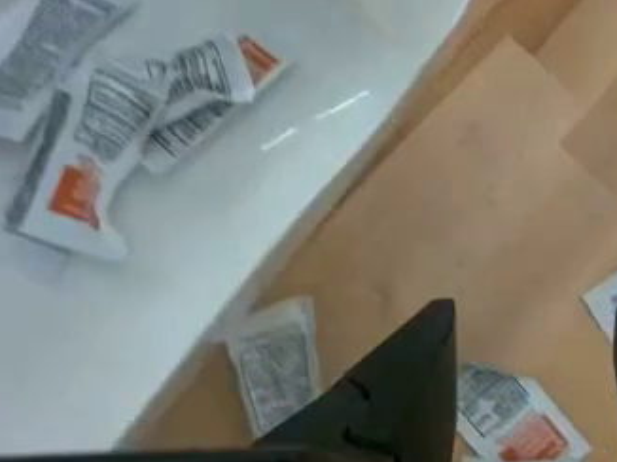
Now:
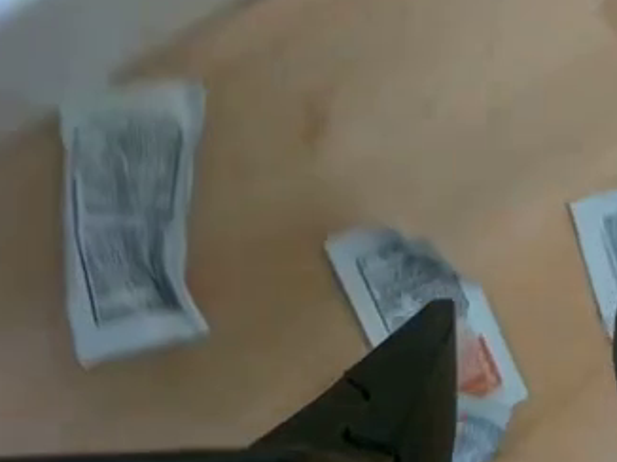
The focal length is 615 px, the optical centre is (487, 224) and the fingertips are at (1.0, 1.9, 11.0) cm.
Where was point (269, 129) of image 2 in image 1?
[357, 310]
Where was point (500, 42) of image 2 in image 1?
[495, 198]
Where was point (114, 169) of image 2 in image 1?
[268, 369]
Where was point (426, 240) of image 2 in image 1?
[486, 358]
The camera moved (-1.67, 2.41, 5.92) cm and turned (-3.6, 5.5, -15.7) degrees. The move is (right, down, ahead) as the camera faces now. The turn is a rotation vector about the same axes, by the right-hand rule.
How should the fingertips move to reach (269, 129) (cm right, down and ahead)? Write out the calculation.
Same point in image 1: (357, 310)
Lens distortion: small
With the camera's turn undone = (357, 310) rotated by (3.6, -5.5, 15.7) degrees = (282, 226)
Disparity in y = 226 − 129 = 97 px
Pixels from centre = 226 − 224 = 2 px
Depth = (focal length × move down − pixels from centre × move ahead) / disparity = (615 × 2.41 − 2 × 5.92) / 97 = (1482.15 − 11.84) / 97 = 1470.31 / 97 = 15.2 cm
Right of the camera = (x − centre x) × depth / focal length = (269 − 487) × 15.2 / 615 = -5.4 cm
Down from the camera = (y − centre y) × depth / focal length = (129 − 224) × 15.2 / 615 = -2.3 cm
Offset = (right, down, depth) − fingertips = (-5.4, -2.3, 15.2) − (1.0, 1.9, 11.0) = (-6.4, -4.2, 4.2) cm
Between the fingers? no
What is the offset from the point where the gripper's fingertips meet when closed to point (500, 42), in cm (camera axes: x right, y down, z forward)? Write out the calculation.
Same point in image 1: (495, 198)
Lens distortion: small
With the camera's turn undone = (495, 198) rotated by (3.6, -5.5, 15.7) degrees = (449, 155)
Disparity in y = 155 − 42 = 113 px
Pixels from centre = 155 − 224 = -69 px
Depth = (focal length × move down − pixels from centre × move ahead) / disparity = (615 × 2.41 − (-69) × 5.92) / 113 = (1482.15 − (-408.48)) / 113 = 1890.63 / 113 = 16.7 cm
Right of the camera = (x − centre x) × depth / focal length = (500 − 487) × 16.7 / 615 = 0.4 cm
Down from the camera = (y − centre y) × depth / focal length = (42 − 224) × 16.7 / 615 = -4.9 cm
Offset = (right, down, depth) − fingertips = (0.4, -4.9, 16.7) − (1.0, 1.9, 11.0) = (-0.6, -6.8, 5.7) cm
Between the fingers? no
